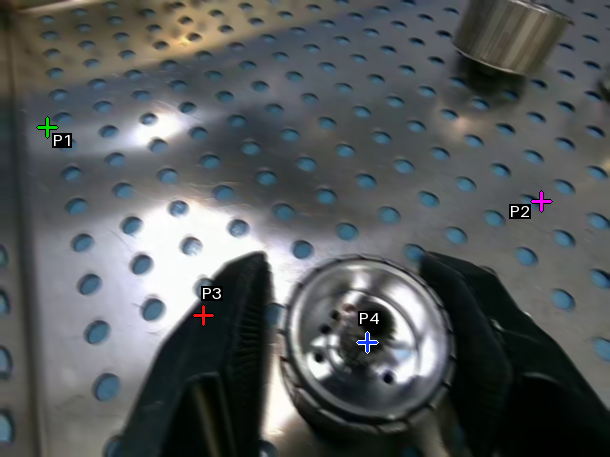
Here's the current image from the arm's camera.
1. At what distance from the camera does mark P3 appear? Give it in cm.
Close to 7.4 centimeters.
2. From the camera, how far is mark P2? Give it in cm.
Roughly 12.5 centimeters from the viewpoint.
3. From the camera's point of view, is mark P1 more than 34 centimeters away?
no
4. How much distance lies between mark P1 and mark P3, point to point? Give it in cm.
About 11.4 centimeters apart.
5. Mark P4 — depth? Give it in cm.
It's roughly 8.1 centimeters from the lens.
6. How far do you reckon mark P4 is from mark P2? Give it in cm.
That's roughly 8.6 centimeters.
